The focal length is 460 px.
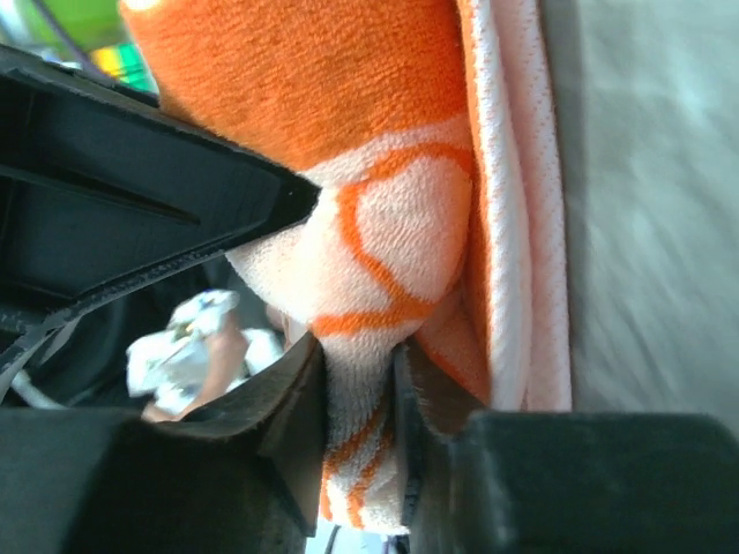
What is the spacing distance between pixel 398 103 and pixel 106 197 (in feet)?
0.254

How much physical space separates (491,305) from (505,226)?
0.019 meters

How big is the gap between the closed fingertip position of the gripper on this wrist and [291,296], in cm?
3.2

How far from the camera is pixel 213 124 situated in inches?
4.49

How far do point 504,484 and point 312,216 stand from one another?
9.7cm

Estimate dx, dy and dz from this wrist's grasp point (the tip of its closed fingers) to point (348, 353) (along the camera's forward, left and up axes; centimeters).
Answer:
(-3.1, 0.3, -0.2)

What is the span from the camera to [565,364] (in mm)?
122

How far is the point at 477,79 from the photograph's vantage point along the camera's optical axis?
0.094 meters

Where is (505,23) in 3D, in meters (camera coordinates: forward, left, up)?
(0.096, -0.027, 0.054)

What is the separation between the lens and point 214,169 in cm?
12.0

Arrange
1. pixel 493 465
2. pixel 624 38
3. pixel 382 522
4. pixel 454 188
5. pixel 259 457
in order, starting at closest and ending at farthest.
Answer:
pixel 493 465, pixel 259 457, pixel 624 38, pixel 454 188, pixel 382 522

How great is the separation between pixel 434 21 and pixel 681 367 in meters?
0.092

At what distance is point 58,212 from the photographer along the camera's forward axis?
116mm

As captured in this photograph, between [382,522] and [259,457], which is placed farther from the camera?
[382,522]

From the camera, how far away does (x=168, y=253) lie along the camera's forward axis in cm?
12.5

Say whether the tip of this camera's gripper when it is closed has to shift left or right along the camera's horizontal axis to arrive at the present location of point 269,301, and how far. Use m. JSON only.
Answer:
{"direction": "left", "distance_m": 0.027}

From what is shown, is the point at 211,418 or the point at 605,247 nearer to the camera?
the point at 211,418

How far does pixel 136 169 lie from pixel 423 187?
7.4cm

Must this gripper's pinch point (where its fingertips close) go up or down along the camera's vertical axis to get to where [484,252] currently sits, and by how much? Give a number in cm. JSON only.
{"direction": "up", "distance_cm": 2.4}

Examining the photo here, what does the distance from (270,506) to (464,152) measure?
84mm

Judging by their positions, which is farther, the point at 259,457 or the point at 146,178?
the point at 146,178

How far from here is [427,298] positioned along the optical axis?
0.115 m

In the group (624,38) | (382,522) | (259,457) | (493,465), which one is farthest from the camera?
(382,522)

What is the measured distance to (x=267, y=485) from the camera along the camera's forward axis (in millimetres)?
68

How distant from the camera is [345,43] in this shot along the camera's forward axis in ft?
0.321

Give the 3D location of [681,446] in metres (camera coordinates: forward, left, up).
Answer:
(0.032, -0.022, -0.012)

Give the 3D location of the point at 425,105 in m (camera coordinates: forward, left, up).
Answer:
(0.103, -0.011, 0.038)
